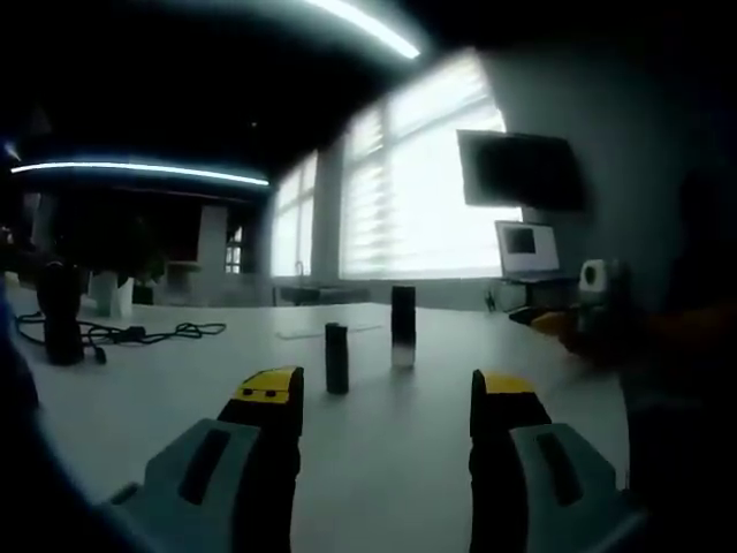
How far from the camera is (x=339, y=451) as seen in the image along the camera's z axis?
0.156 m

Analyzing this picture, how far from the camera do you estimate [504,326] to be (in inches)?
23.80

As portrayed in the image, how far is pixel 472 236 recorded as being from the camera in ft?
4.726

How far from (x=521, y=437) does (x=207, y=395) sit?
0.325 m

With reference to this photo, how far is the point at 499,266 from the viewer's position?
1.300 meters

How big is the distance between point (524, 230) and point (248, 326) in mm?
1172

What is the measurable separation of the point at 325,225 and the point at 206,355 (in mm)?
2552

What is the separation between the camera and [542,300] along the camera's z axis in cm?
102.1

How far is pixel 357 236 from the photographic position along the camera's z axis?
2.338m

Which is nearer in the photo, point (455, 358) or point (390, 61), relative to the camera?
point (455, 358)

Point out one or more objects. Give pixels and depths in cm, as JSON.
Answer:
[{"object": "laptop", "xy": [527, 250], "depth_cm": 96.1}, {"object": "shorter dark cylinder", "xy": [335, 358], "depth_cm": 26.0}, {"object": "white table", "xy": [380, 461], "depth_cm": 14.3}, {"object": "tall dark cosmetic bottle", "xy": [403, 326], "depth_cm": 35.1}, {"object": "wall screen", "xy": [518, 171], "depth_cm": 92.9}]

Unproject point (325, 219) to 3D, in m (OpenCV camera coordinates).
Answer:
(-0.609, -0.578, 2.811)

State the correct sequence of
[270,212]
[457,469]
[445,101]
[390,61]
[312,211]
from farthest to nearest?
1. [270,212]
2. [312,211]
3. [390,61]
4. [445,101]
5. [457,469]

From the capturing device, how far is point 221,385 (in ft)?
0.848

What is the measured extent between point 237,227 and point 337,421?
5235 mm

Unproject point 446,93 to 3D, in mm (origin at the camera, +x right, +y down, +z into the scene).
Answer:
(553, -1392, 1538)

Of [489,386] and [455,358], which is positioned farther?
[455,358]

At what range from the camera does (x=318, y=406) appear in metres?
0.233
